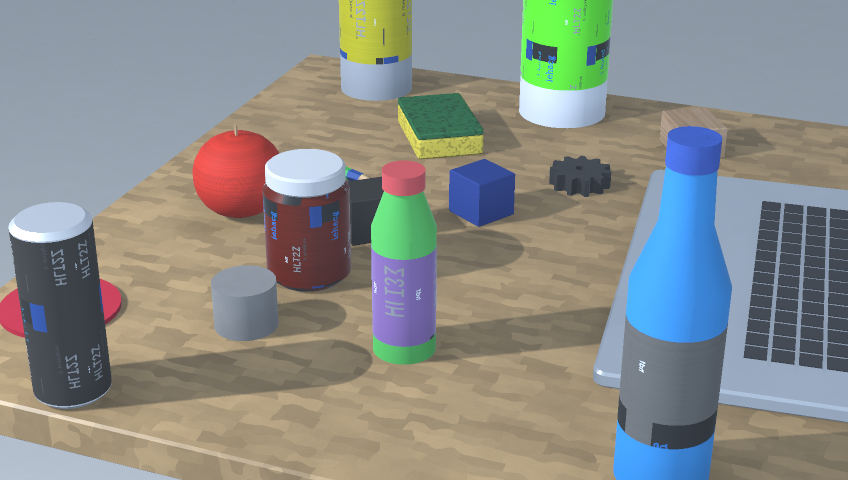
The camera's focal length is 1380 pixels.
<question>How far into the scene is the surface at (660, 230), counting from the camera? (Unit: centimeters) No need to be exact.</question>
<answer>79</answer>
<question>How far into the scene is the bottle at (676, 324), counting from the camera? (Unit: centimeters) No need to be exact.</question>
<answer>79</answer>
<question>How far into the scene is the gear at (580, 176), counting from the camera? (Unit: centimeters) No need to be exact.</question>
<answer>123</answer>
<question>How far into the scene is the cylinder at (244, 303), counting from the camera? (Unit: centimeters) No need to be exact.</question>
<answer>100</answer>
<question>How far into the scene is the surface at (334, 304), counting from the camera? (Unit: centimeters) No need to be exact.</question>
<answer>106</answer>
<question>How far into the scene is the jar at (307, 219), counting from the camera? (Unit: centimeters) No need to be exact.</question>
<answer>104</answer>
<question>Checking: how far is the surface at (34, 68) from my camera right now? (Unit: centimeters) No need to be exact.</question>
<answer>423</answer>
